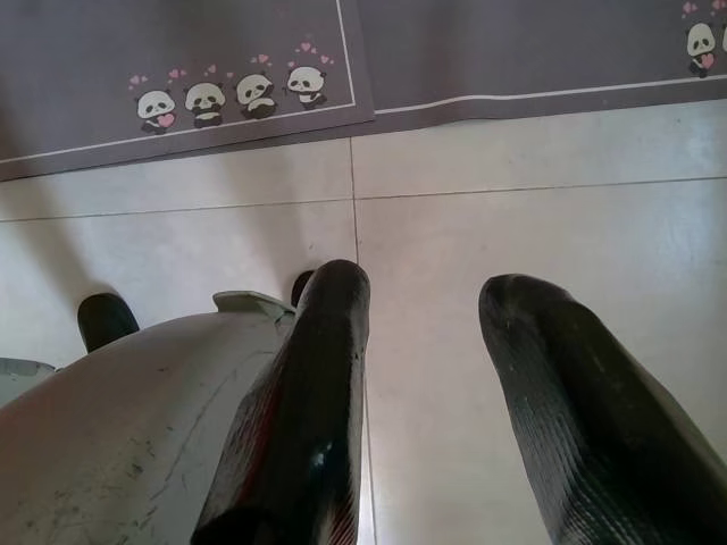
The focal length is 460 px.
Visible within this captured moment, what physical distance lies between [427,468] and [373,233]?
34.4 cm

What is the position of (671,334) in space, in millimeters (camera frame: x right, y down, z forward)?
(439, 101, 642)

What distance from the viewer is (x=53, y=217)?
0.620 metres

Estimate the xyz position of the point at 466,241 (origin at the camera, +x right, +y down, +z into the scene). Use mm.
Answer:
(142, -31, 627)

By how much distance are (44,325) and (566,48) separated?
0.807 metres

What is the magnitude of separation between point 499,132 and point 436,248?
177 millimetres

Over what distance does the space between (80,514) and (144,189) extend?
1.966ft

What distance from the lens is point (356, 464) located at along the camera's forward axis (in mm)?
63

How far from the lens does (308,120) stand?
605mm

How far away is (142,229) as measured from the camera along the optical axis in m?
0.620

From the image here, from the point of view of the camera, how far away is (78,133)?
0.608m

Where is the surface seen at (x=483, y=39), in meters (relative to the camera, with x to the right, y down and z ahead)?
(0.160, -0.296, 0.601)

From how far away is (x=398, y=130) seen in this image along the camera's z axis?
0.611 metres

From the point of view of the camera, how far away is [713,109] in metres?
0.621

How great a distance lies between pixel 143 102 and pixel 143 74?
1.44 inches

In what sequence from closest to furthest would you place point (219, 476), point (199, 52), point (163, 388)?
point (219, 476) < point (163, 388) < point (199, 52)

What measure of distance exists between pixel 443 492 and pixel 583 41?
0.652 meters

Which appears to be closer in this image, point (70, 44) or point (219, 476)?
point (219, 476)

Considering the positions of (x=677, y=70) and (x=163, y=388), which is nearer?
(x=163, y=388)

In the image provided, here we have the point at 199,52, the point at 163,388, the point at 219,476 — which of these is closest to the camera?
the point at 219,476

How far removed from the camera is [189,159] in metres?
0.612

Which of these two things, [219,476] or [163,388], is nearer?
[219,476]

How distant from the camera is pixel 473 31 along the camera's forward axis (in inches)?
23.60
